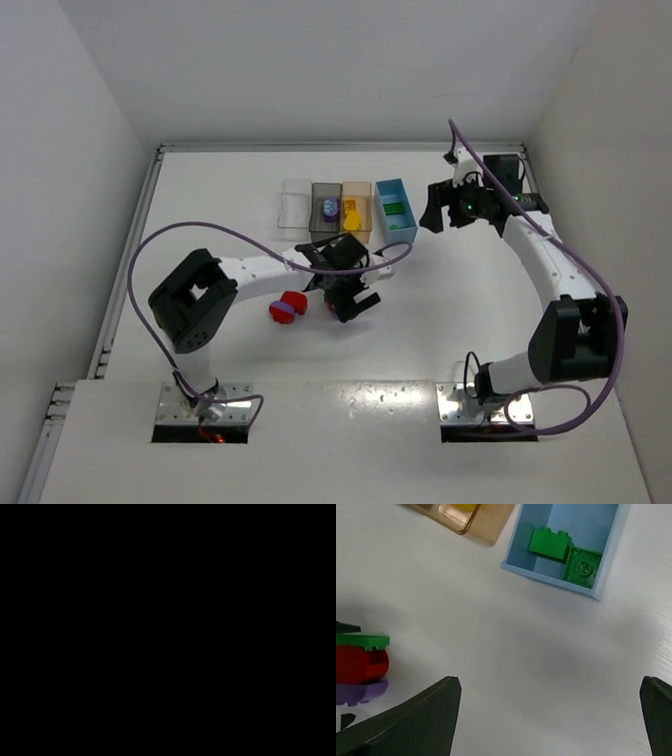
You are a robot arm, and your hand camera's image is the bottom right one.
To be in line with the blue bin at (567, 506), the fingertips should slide 1.6 centimetres to the right.
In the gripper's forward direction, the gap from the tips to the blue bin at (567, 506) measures 21.9 centimetres.
